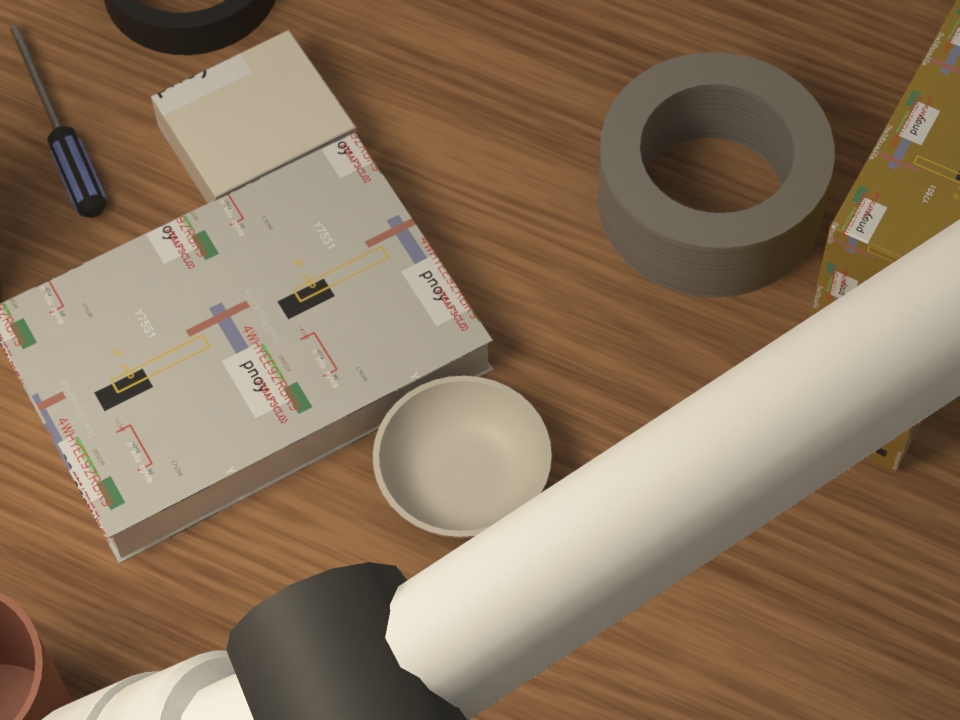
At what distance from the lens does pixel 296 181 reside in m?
1.130

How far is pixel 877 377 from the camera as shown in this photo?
2.334ft

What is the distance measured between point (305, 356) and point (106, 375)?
0.312 feet

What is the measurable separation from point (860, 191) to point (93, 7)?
0.476m

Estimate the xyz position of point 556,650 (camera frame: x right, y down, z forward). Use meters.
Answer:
(0.024, 0.091, 0.711)

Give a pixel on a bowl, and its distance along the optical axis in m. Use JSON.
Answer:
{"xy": [461, 455], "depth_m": 1.085}

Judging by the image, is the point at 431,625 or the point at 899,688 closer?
the point at 431,625

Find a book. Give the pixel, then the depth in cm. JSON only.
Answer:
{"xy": [238, 344], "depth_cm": 108.6}

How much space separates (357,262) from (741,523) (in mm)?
429

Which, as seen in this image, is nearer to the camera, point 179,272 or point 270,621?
point 270,621

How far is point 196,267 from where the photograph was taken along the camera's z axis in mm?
1107

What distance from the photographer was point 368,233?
111.4 centimetres

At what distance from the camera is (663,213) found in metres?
1.096

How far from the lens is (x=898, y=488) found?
1077 mm

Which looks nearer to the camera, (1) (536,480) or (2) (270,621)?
(2) (270,621)

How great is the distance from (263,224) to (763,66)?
0.862 feet

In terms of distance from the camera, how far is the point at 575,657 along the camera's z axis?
3.412 ft

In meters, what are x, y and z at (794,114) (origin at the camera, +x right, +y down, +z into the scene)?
(0.156, -0.122, 1.122)

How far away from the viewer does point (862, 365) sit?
2.333 feet
